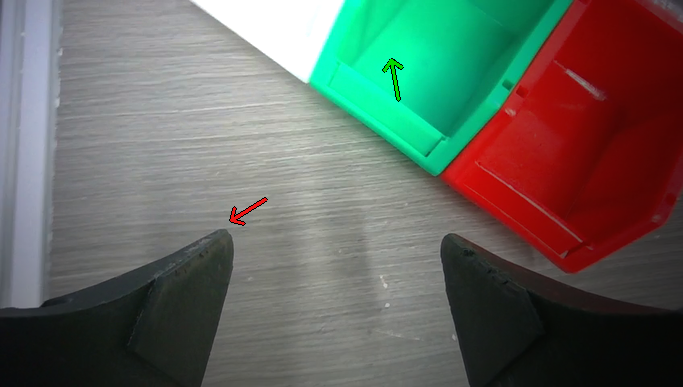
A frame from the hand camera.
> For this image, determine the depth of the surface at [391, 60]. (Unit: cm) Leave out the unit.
29.7
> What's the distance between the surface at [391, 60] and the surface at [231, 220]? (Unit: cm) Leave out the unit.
18.7
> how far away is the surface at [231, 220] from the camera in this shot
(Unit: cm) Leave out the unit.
26.5
